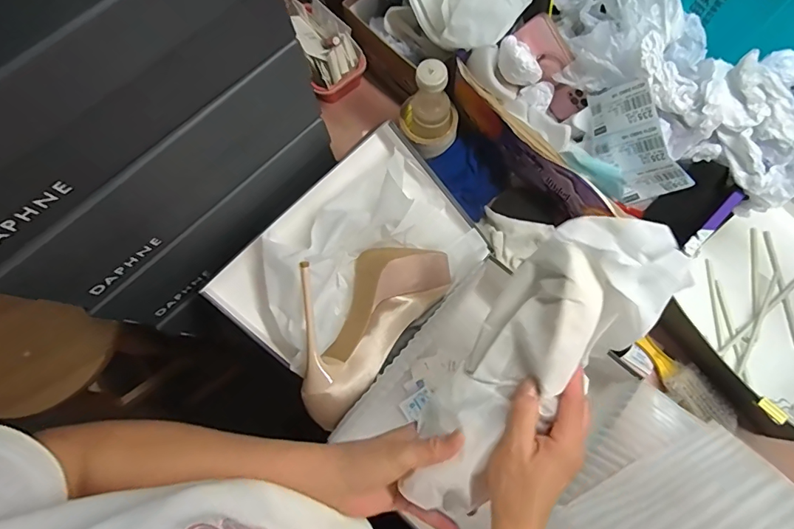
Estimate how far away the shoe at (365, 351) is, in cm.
56.2
